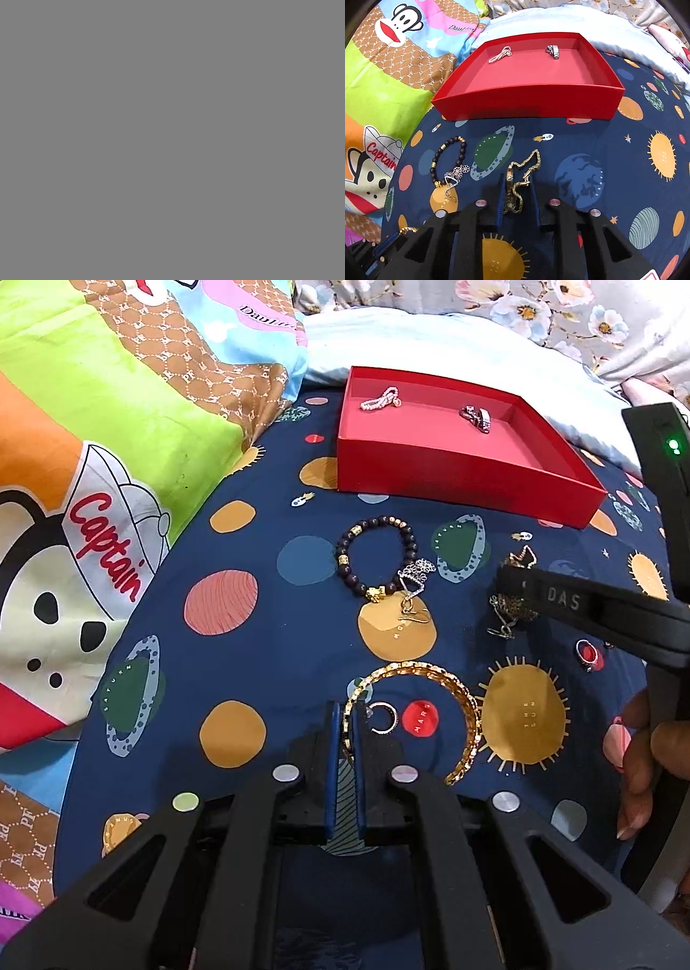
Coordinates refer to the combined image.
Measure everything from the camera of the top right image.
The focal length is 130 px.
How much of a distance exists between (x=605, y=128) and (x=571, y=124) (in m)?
0.04

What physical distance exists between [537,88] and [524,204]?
111mm

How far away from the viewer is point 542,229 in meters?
0.06

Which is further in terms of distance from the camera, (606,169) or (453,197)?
(453,197)

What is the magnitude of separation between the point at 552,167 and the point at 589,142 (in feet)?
0.17

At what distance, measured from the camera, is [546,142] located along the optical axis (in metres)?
0.14

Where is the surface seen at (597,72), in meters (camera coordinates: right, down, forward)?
(0.123, -0.113, 0.160)

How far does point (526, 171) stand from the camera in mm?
130

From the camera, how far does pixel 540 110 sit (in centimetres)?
14.7

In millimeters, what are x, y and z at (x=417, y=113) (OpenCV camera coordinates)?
(-219, -69, 224)

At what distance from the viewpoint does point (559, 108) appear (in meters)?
0.14

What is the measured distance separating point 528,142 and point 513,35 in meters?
0.28

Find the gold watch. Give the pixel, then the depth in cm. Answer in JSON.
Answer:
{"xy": [514, 189], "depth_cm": 12.0}

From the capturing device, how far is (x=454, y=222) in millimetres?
63

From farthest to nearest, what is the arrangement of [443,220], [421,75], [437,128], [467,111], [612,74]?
[421,75]
[437,128]
[467,111]
[612,74]
[443,220]

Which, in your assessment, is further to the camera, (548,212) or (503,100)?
(503,100)

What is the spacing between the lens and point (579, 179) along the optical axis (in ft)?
0.38

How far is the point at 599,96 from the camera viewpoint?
109mm
